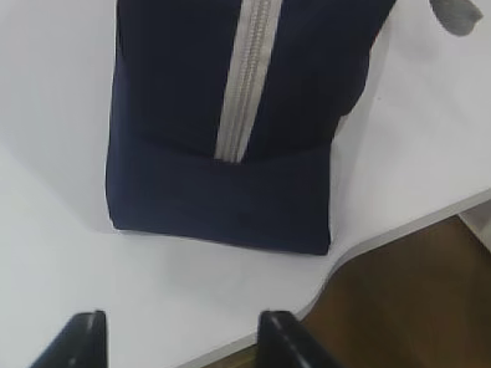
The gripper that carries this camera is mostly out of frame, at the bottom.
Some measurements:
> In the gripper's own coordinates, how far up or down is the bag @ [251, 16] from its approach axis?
Up: 5.1 cm.
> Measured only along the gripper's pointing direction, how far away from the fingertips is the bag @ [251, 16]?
15.4 cm.
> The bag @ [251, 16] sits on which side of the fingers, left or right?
Right.
